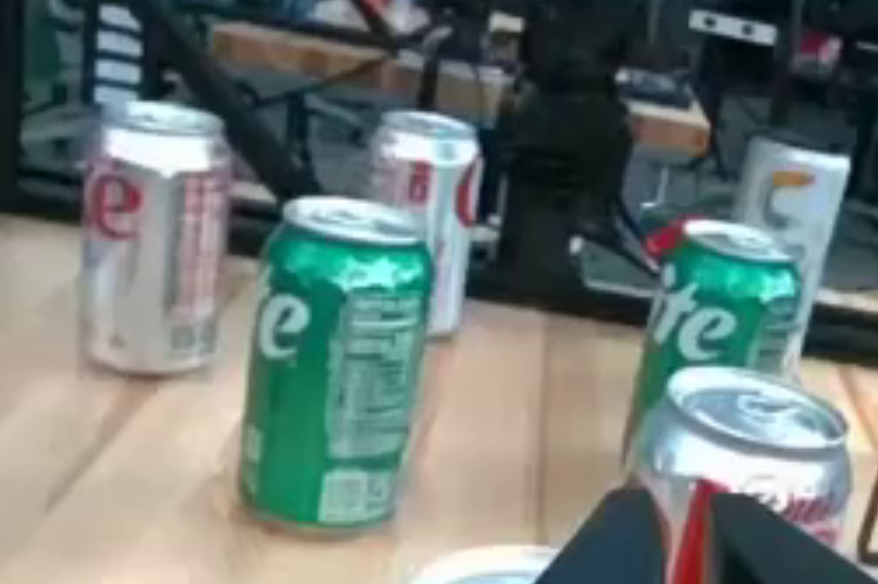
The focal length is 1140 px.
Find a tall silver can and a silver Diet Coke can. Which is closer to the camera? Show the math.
Tall silver can: pixel (159, 162), depth ≈ 51.2 cm
Silver Diet Coke can: pixel (421, 141), depth ≈ 62.4 cm
Comparison: 51.2 < 62.4
Closer: tall silver can
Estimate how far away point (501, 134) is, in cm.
74.9
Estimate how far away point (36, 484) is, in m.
0.438
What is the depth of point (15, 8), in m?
0.705
